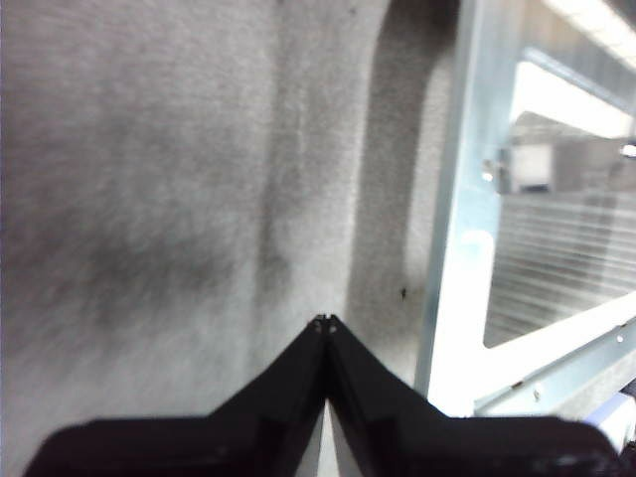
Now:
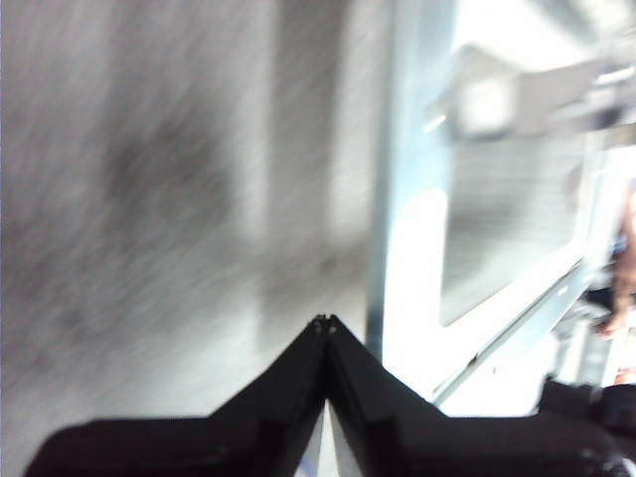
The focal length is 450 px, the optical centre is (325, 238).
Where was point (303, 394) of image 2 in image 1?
on the gripper
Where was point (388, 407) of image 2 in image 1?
on the gripper
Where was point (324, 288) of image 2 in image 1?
[403, 313]
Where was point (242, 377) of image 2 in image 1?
hidden
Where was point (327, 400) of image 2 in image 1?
on the gripper
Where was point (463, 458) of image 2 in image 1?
on the gripper
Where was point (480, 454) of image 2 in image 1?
on the gripper
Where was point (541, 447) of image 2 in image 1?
on the gripper
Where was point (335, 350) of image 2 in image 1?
on the gripper
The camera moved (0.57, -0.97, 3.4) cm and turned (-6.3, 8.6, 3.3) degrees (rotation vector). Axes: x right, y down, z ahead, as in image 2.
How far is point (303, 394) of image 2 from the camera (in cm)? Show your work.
Same point in image 1: it moves with the camera, so can't triangulate
Estimated depth: about 8.8 cm
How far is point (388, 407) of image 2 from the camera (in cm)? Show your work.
Same point in image 1: it moves with the camera, so can't triangulate
Estimated depth: about 8.1 cm
